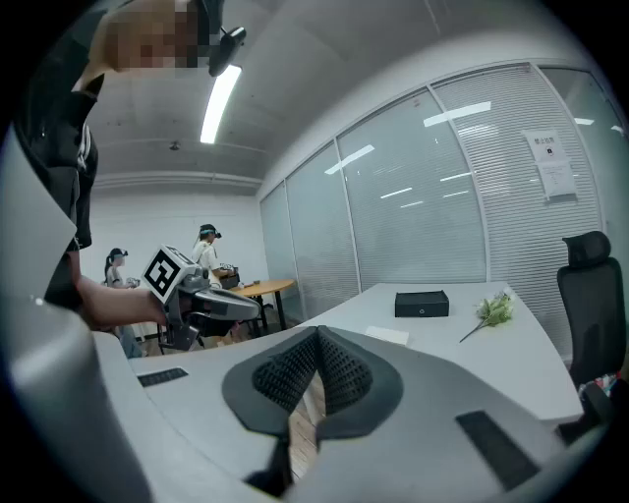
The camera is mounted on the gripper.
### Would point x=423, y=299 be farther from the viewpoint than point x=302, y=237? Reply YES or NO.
NO

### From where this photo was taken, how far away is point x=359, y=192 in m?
1.41 m

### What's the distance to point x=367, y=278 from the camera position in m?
1.44 m

